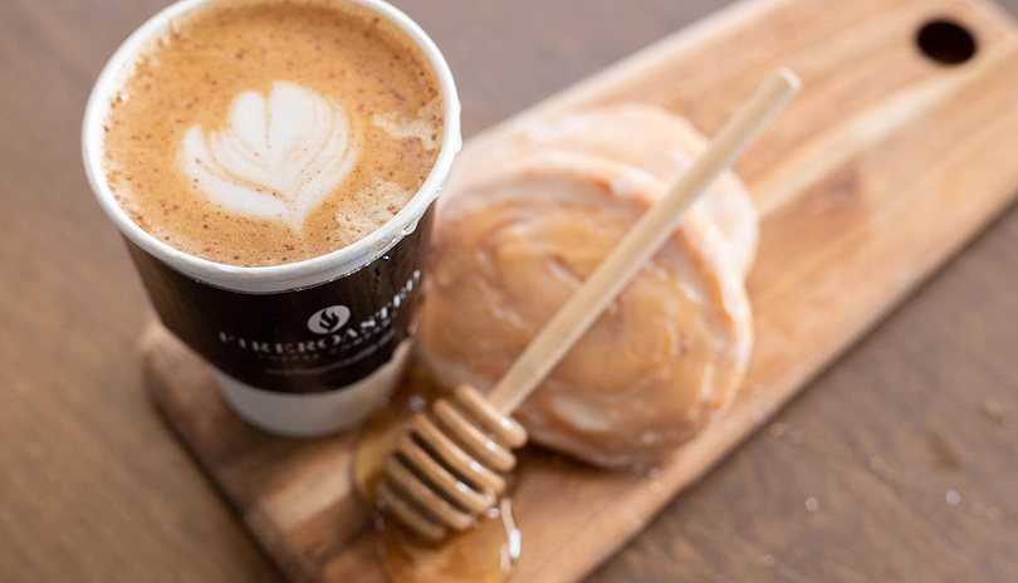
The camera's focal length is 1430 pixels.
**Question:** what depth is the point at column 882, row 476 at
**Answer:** I'd estimate 40.5 centimetres.

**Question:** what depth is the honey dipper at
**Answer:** I'd estimate 36.5 centimetres.

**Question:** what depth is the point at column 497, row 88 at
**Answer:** I'd estimate 47.4 centimetres.

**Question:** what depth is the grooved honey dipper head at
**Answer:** I'd estimate 36.3 centimetres.

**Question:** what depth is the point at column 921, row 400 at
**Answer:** I'd estimate 41.8 centimetres.

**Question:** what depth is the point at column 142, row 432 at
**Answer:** I'd estimate 39.9 centimetres.

